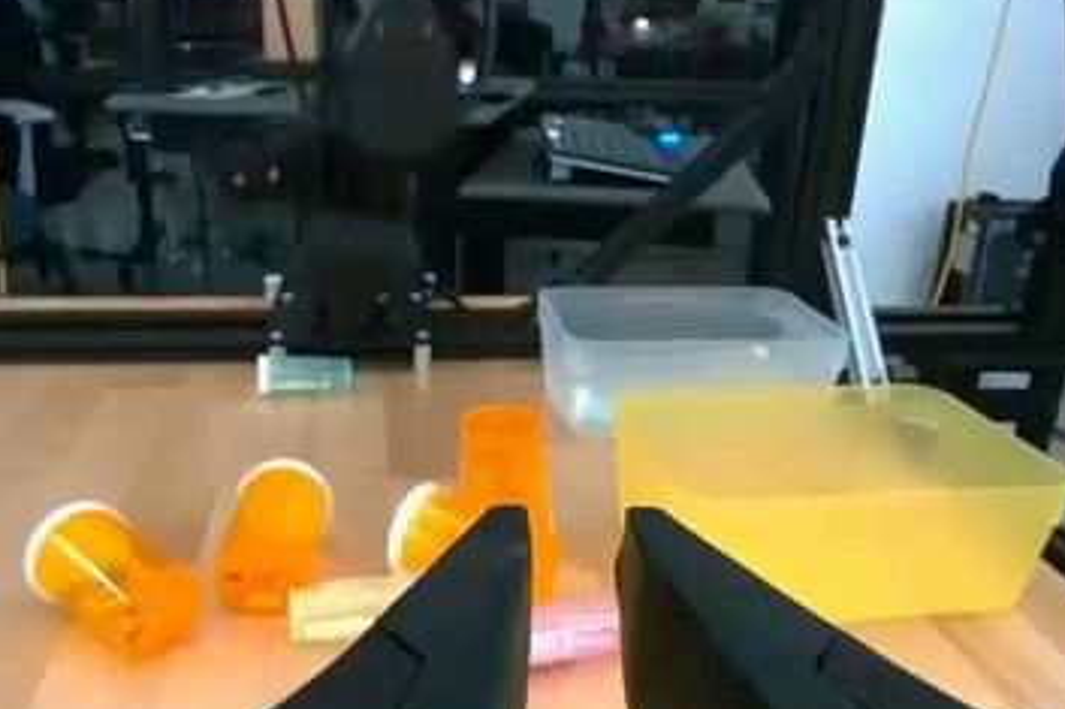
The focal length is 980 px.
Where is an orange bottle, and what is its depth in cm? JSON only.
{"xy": [128, 592], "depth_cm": 39.3}
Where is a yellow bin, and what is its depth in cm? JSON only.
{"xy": [873, 496], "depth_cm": 40.5}
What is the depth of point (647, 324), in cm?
69.8
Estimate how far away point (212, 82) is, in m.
1.330
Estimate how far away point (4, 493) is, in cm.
52.5
